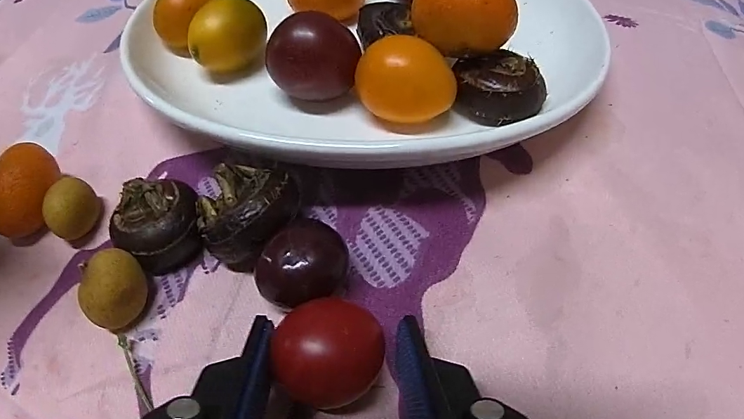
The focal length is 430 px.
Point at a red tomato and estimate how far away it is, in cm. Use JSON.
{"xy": [328, 348], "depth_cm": 10.4}
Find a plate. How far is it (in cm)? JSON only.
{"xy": [246, 113], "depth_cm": 18.3}
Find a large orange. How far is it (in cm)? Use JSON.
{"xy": [465, 11], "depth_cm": 14.3}
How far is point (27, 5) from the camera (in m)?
0.346
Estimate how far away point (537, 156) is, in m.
0.166
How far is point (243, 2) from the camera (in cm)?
18.4
